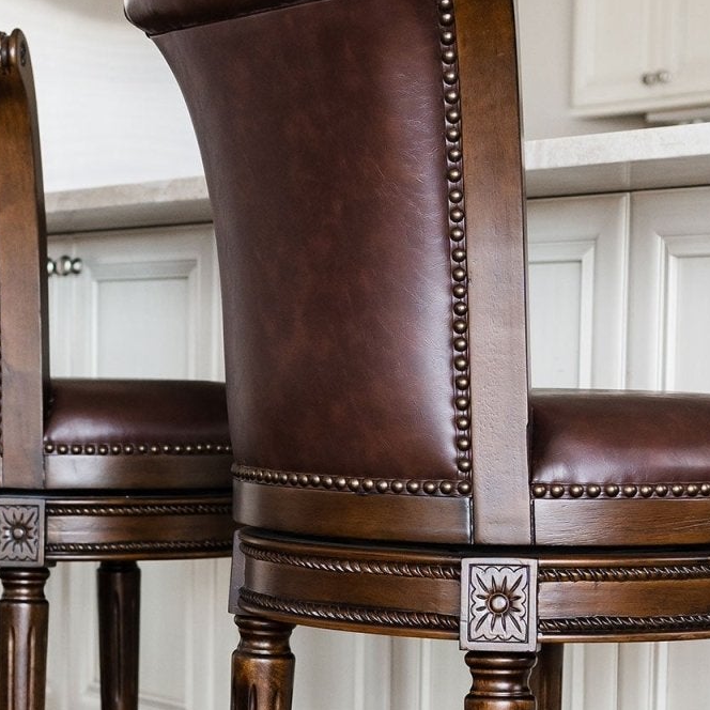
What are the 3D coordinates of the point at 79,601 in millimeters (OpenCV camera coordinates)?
(-413, 369, 3245)

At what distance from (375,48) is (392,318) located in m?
0.20

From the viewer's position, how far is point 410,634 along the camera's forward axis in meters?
1.64

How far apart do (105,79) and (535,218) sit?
264 centimetres

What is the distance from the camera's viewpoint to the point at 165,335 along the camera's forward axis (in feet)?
9.93

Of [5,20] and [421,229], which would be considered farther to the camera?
[5,20]

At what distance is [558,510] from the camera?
5.26 ft

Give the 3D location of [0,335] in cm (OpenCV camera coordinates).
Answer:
(-36, -2, 223)

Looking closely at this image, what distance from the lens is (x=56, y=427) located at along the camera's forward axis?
7.33ft

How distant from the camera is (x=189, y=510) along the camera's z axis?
2.27 metres

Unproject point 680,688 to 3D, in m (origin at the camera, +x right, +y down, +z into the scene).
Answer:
(0.33, 0.34, 2.25)

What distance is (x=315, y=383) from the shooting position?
169 cm

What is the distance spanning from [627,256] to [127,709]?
32.6 inches

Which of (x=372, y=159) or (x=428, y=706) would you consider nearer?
(x=372, y=159)

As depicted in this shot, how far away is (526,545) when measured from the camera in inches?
63.4

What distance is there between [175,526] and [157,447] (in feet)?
0.28

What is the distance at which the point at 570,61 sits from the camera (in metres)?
5.67

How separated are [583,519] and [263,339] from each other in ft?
1.01

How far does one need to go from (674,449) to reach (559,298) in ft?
2.47

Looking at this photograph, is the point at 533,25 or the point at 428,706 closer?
the point at 428,706

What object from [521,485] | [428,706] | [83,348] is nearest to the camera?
[521,485]

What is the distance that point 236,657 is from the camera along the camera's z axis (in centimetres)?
181

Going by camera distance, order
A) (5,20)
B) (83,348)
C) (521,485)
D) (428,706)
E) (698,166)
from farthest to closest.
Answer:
(5,20) → (83,348) → (428,706) → (698,166) → (521,485)
